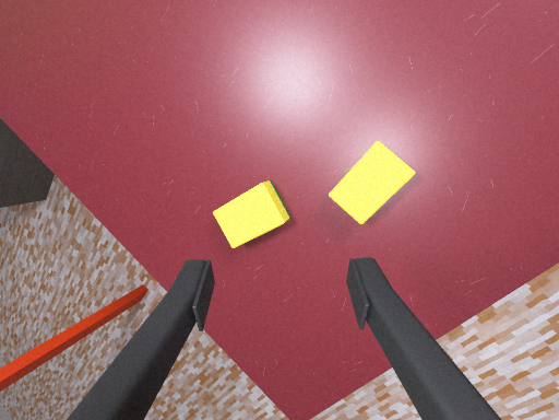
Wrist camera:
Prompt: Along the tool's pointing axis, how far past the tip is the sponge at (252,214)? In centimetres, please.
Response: About 24.7 cm.

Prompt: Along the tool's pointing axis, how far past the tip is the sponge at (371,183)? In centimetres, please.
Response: About 21.2 cm.

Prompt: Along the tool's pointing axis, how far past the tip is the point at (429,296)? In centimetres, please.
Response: About 16.3 cm.

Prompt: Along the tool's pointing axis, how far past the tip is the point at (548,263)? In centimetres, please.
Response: About 14.6 cm.

